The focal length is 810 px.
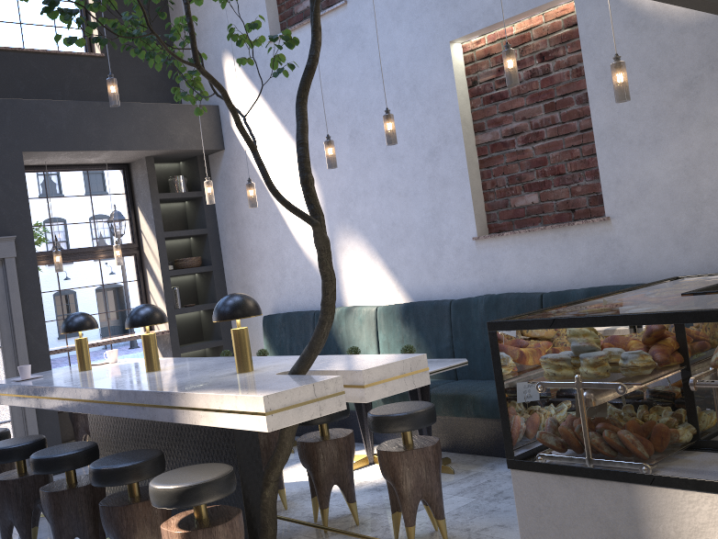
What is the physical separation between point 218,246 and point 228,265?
26 centimetres

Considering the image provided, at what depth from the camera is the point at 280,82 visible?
8184mm

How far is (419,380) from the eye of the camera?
394cm

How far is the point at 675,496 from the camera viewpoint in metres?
2.11

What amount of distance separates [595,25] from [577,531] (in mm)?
4186

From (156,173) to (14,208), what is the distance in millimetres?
2114

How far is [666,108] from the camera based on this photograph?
5309 millimetres

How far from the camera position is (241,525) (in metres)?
3.51

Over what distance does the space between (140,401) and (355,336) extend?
3.52m

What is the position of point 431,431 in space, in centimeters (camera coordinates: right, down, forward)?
(51, 114, 577)

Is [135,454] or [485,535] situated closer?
[135,454]

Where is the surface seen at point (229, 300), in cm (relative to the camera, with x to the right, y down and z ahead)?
(-67, 16, 419)

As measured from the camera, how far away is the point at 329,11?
7.52 meters

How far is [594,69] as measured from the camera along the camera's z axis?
5.65 meters

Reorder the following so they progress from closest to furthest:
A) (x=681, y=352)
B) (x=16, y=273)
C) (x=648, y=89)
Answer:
(x=681, y=352) < (x=648, y=89) < (x=16, y=273)

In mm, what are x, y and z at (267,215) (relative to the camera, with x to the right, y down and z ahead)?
(-966, -573, 8575)

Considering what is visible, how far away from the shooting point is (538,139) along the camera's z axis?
6212 millimetres

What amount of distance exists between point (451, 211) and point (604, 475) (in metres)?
4.60

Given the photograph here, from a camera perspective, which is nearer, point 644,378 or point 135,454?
point 644,378

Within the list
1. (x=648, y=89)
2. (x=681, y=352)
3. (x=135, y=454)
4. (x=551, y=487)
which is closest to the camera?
(x=681, y=352)

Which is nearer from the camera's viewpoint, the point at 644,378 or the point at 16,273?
the point at 644,378

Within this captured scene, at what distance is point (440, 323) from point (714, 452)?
4695mm

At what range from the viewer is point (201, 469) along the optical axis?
356 cm
